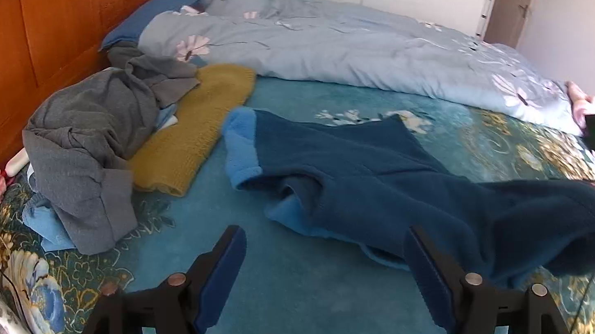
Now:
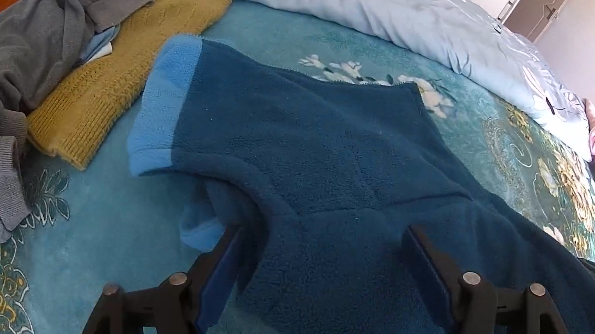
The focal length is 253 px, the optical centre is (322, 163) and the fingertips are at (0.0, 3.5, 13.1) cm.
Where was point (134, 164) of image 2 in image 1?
[236, 177]
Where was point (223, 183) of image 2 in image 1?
[291, 179]
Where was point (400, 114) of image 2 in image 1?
[388, 138]
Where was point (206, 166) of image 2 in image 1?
[281, 172]
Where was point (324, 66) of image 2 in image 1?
[333, 116]
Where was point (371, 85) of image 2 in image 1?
[367, 123]
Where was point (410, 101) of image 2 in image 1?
[396, 127]
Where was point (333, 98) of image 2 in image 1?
[343, 135]
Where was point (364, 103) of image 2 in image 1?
[364, 135]
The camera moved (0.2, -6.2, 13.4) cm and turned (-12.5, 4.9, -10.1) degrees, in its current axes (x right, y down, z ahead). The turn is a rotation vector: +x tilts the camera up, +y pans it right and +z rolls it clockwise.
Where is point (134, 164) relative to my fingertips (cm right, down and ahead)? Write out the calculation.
In image 1: (236, 177)
Lens distortion: too large to triangulate
Estimated depth ≈ 12.5 cm
Right of the camera ≈ -11.7 cm
Down from the camera ≈ 0.1 cm
Offset = (right, down, depth) - fingertips = (-11.7, 0.1, 12.5) - (0.0, 3.5, 13.1) = (-11.7, -3.4, -0.6) cm
Between the fingers? no
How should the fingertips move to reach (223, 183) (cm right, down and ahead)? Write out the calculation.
In image 1: (291, 179)
Lens distortion: small
Without the rotation = (291, 179) rotated by (12.5, -4.9, 10.1) degrees = (271, 116)
Disparity in y = 116 - 183 = -67 px
Pixels from centre = 116 - 163 = -47 px
Depth = (focal length * move down - pixels from centre * move ahead) / disparity = (253 * (-6.2) - (-47) * 13.4) / (-67) = (-1568.6 - (-629.8)) / (-67) = -938.8 / (-67) = 14.0 cm
Right of the camera ≈ -5.8 cm
Down from the camera ≈ 1.2 cm
Offset = (right, down, depth) - fingertips = (-5.8, 1.2, 14.0) - (0.0, 3.5, 13.1) = (-5.8, -2.3, 0.9) cm
Between the fingers? no
